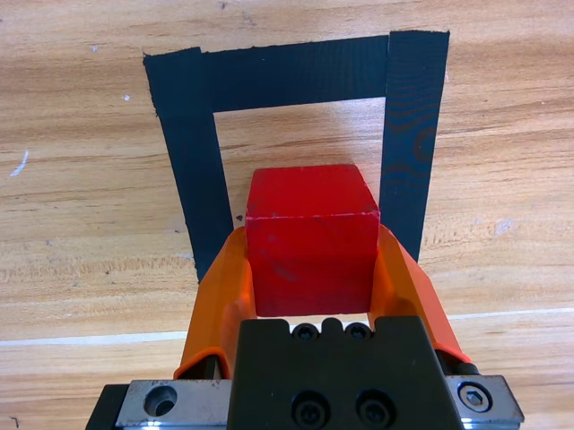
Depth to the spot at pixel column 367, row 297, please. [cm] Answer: Approximately 11.9 cm
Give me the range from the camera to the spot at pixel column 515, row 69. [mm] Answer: Approximately 121 mm
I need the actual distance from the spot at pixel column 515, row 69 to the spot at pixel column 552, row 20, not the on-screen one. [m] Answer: Approximately 0.016 m
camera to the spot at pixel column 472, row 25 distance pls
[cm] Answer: Approximately 11.4 cm
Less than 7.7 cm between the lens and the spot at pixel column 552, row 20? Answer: No
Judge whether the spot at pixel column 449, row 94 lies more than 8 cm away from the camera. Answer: Yes
